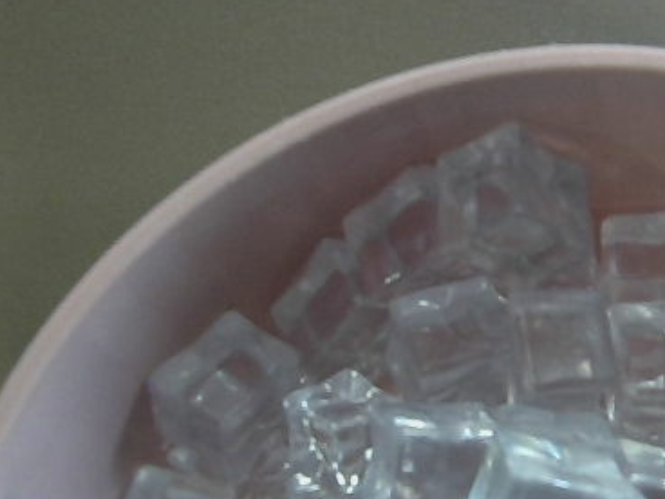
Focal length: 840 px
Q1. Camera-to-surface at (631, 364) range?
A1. The surface at (631, 364) sits about 16.5 cm away.

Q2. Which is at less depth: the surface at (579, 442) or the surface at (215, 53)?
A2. Pretty sure it's the surface at (579, 442).

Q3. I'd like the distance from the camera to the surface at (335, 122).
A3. Maybe 12.2 cm.

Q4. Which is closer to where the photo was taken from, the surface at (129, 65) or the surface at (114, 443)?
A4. The nearer one is the surface at (114, 443).

